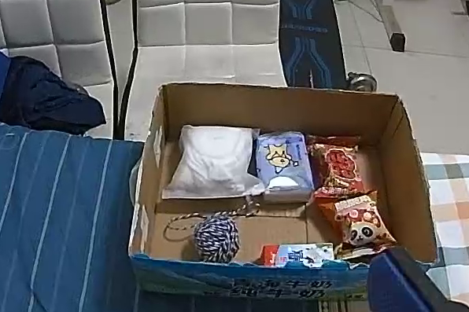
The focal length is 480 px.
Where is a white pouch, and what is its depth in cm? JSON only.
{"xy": [216, 159], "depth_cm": 60.0}
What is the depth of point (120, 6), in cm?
218.6
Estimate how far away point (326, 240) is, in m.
0.573
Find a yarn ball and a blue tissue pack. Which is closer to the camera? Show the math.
Yarn ball: pixel (216, 237), depth ≈ 53.1 cm
Blue tissue pack: pixel (283, 163), depth ≈ 62.3 cm
Depths: 53.1 < 62.3
Closer: yarn ball
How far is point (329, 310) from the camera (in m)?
0.514
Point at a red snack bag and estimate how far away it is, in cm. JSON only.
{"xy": [338, 159], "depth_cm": 61.6}
